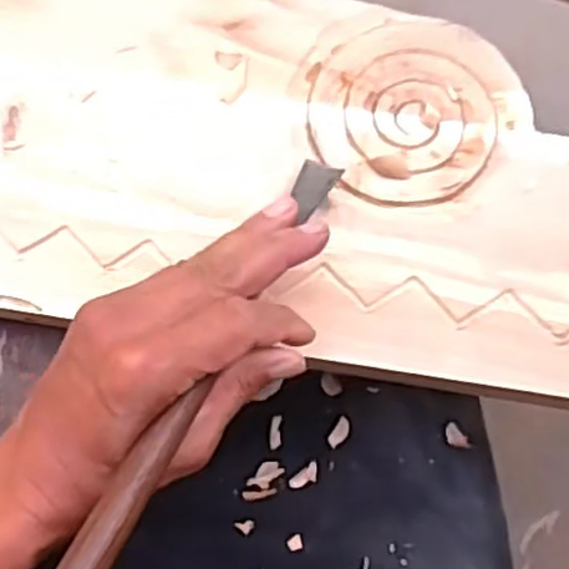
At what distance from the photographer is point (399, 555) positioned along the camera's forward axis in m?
0.468

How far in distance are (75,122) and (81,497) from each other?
0.659 ft

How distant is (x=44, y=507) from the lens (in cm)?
32.7

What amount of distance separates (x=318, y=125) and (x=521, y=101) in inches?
3.98

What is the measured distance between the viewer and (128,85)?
16.88 inches

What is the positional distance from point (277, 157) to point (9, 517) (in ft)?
0.733

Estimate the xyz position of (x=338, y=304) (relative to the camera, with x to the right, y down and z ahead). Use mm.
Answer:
(24, 11, 419)

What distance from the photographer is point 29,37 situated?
0.429m

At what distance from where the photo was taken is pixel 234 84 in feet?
1.418

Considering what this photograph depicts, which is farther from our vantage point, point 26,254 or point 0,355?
point 0,355

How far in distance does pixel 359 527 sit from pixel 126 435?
20.8cm

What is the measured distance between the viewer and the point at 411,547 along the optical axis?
0.470m

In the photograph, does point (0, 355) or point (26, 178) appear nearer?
point (26, 178)

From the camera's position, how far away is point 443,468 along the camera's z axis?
0.501 m

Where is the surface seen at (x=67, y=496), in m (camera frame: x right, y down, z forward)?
(-0.092, 0.090, 0.328)

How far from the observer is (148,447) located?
1.041 ft

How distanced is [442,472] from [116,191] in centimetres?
25.3

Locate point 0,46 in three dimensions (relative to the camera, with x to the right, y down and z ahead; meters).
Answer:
(-0.153, -0.128, 0.424)

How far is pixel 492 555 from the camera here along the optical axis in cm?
49.2

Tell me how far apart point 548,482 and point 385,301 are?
69.6 cm
